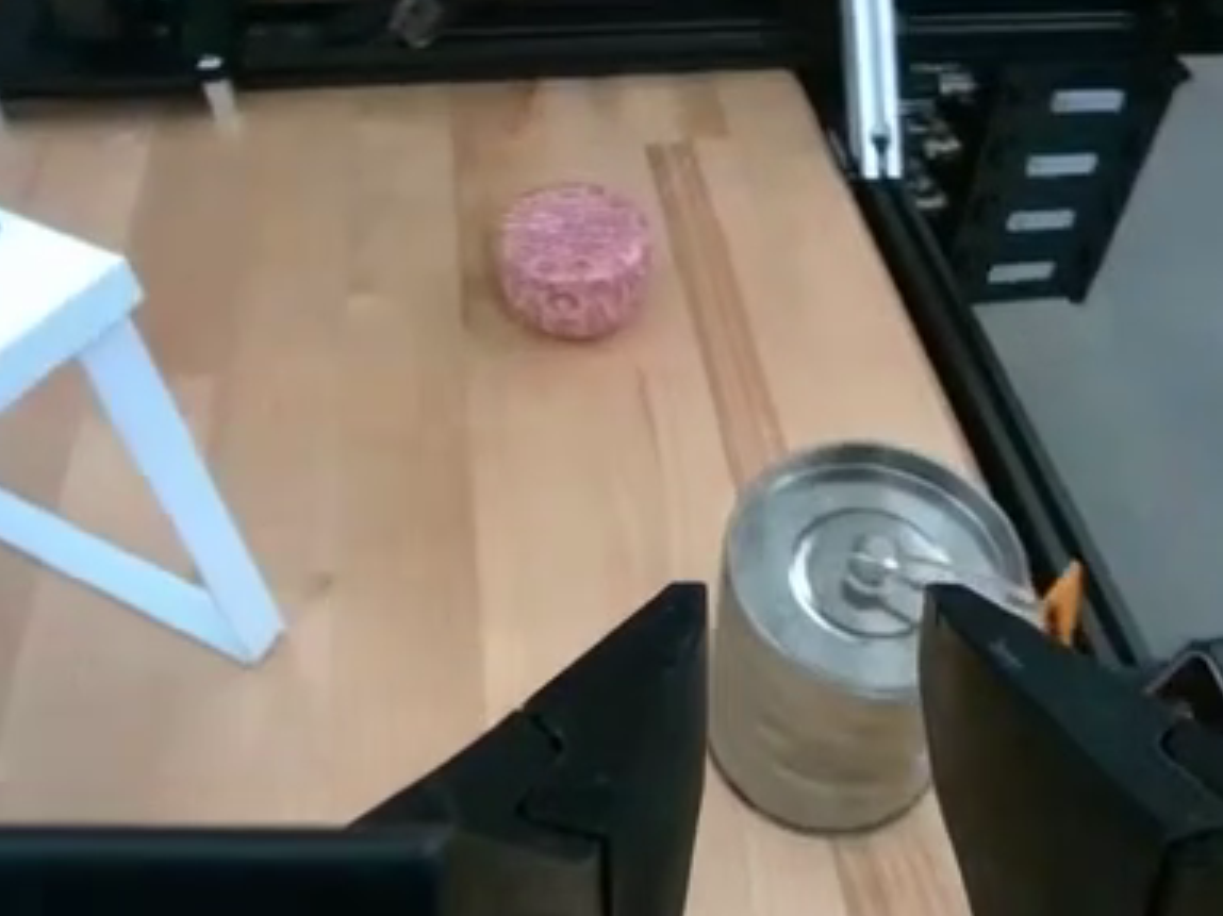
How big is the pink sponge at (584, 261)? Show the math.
True size ≈ 5.7 cm
Endpoints: (499, 261), (646, 261)
Size in the image = 646 - 499 = 147 px
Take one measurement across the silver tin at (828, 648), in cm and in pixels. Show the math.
True size ≈ 11.0 cm
Endpoints: (752, 802), (925, 457)
Size in the image = √((925 - 752)² + (802 - 457)²) = 386 px
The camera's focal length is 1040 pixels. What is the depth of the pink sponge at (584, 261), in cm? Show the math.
Depth = focal length · true size / size in the image = 1040 · 5.7 / 147 = 40.3 cm
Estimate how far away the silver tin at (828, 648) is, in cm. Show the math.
Depth = focal length · true size / size in the image = 1040 · 11.0 / 386 = 29.6 cm
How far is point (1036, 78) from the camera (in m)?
0.609
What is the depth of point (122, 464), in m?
0.370
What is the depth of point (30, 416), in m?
0.381
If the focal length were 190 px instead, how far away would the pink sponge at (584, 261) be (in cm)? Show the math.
Depth = focal length · true size / size in the image = 190 · 5.7 / 147 = 7.4 cm
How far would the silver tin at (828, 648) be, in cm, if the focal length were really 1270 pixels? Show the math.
Depth = focal length · true size / size in the image = 1270 · 11.0 / 386 = 36.2 cm
